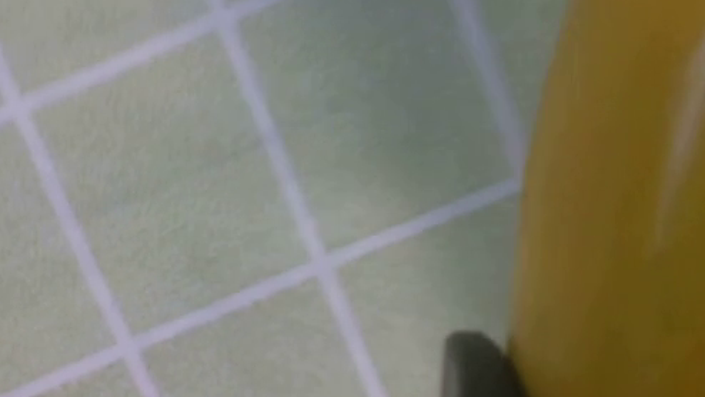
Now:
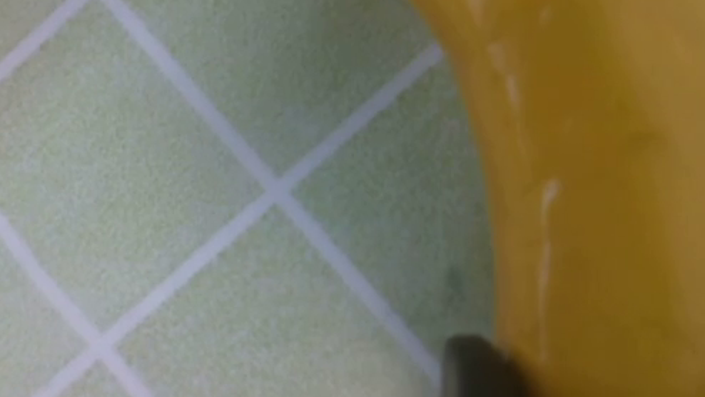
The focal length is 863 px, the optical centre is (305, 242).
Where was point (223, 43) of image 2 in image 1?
out of view
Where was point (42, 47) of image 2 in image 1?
out of view
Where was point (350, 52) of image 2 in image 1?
out of view
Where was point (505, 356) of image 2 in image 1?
on the gripper
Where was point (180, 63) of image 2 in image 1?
out of view
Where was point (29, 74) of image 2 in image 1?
out of view
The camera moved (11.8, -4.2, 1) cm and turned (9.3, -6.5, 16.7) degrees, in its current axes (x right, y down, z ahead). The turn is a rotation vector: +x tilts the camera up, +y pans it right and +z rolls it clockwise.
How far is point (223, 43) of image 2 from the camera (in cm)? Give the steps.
Match in image 1: out of view, so can't triangulate
Depth ≈ 14.8 cm
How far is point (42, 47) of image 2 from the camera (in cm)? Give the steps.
Match in image 1: out of view, so can't triangulate
Depth ≈ 15.3 cm
